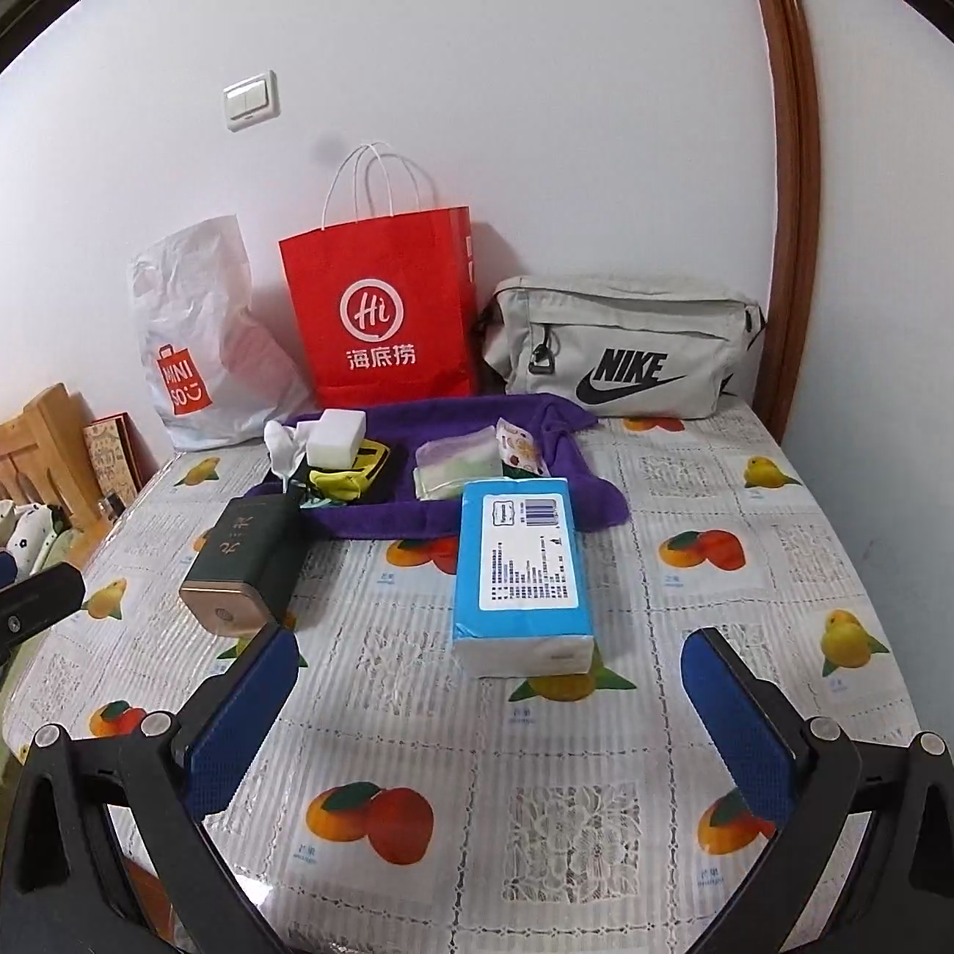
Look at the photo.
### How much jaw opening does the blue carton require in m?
approximately 0.086 metres

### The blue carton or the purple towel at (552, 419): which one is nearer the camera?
the blue carton

